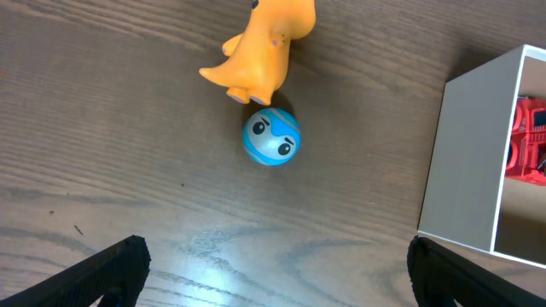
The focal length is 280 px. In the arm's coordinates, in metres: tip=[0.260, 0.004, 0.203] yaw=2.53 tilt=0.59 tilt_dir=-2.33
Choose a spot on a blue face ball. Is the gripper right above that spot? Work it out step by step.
Blue face ball: at (271, 139)
Spot straight below the gripper: (254, 207)
Offset right in the picture ≈ 0.013 m
Offset up in the picture ≈ 0.067 m
Picture right, in the arm's axes = (cos(yaw), sin(yaw)) = (cos(2.53), sin(2.53)) = (-0.819, 0.574)
Picture up, in the arm's axes = (-sin(yaw), cos(yaw)) = (-0.574, -0.819)
Move = offset right · picture right + offset up · picture up = 0.013 · (-0.819, 0.574) + 0.067 · (-0.574, -0.819) = (-0.049, -0.047) m
Target = tip + move = (0.260, 0.004) + (-0.049, -0.047) = (0.211, -0.043) m
Distance to move = √((-0.049)² + (-0.047)²) = 0.068 m
Lined up (within 0.02 m)? 0.068 ≥ 0.02, so no
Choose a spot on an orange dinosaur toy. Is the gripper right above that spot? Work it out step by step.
Orange dinosaur toy: at (251, 72)
Spot straight below the gripper: (254, 207)
Offset right in the picture ≈ -0.007 m
Offset up in the picture ≈ 0.130 m
Picture right, in the arm's axes = (cos(yaw), sin(yaw)) = (cos(2.53), sin(2.53)) = (-0.819, 0.574)
Picture up, in the arm's axes = (-sin(yaw), cos(yaw)) = (-0.574, -0.819)
Move = offset right · picture right + offset up · picture up = -0.007 · (-0.819, 0.574) + 0.130 · (-0.574, -0.819) = (-0.069, -0.110) m
Target = tip + move = (0.260, 0.004) + (-0.069, -0.110) = (0.191, -0.106) m
Distance to move = √((-0.069)² + (-0.110)²) = 0.130 m
Lined up (within 0.02 m)? 0.130 ≥ 0.02, so no
